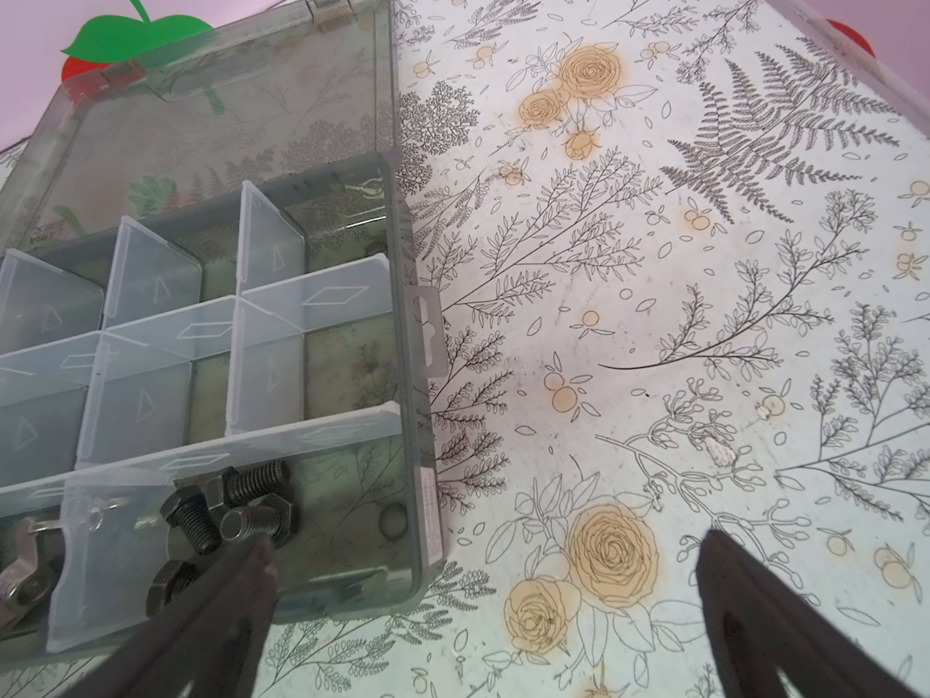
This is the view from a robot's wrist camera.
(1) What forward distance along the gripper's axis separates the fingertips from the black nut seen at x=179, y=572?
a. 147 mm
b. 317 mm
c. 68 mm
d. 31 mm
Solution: c
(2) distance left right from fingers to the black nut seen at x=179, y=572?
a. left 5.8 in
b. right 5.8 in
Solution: a
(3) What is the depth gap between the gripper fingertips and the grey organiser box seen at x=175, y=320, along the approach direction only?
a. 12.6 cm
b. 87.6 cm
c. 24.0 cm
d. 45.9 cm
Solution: a
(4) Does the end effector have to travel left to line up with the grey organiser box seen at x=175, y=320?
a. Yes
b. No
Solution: a
